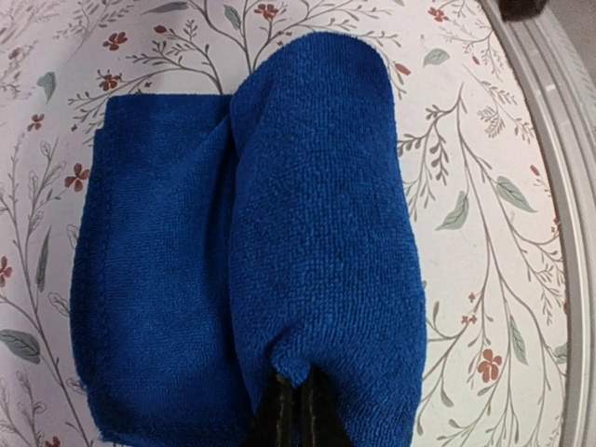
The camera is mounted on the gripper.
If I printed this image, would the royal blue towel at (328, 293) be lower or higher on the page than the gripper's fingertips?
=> higher
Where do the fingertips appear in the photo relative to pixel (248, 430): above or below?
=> above
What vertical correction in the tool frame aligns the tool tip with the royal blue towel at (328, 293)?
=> 4.0 centimetres up
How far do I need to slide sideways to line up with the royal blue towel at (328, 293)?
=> 0.7 centimetres right
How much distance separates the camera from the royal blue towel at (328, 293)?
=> 7.3 centimetres
